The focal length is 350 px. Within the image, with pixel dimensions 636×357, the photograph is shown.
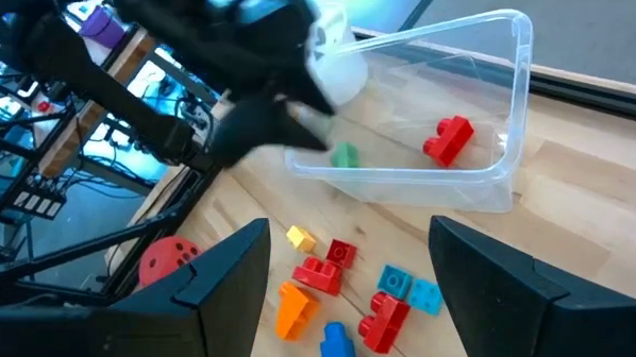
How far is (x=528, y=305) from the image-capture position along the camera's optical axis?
62 millimetres

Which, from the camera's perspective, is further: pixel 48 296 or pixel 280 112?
pixel 48 296

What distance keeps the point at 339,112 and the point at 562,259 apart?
1.314 ft

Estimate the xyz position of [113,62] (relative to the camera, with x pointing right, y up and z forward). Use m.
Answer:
(-0.881, 0.502, 1.495)

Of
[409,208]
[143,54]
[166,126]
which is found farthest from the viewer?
[143,54]

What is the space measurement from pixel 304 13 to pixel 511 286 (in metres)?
0.25

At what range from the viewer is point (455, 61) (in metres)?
0.53

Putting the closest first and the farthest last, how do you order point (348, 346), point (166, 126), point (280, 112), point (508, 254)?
point (508, 254)
point (280, 112)
point (348, 346)
point (166, 126)

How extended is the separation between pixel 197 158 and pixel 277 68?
466mm

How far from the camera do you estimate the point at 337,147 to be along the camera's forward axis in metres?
0.56

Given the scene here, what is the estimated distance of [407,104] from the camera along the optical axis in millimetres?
544

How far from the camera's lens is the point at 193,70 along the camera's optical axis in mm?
301

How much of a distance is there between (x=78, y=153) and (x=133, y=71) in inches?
16.94

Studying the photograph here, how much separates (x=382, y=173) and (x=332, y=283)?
192 mm

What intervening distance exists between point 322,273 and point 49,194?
1636mm

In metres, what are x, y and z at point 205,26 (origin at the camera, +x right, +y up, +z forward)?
(-0.087, 0.118, 0.269)

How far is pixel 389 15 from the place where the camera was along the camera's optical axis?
1.94 meters

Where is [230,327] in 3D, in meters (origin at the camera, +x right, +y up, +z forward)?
(-0.018, -0.031, 0.073)

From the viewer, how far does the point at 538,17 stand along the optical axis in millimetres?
1419

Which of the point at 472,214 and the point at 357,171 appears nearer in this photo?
the point at 357,171

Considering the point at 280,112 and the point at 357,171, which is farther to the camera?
the point at 357,171

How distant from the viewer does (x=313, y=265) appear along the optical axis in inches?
19.30

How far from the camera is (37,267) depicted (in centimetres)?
60.0
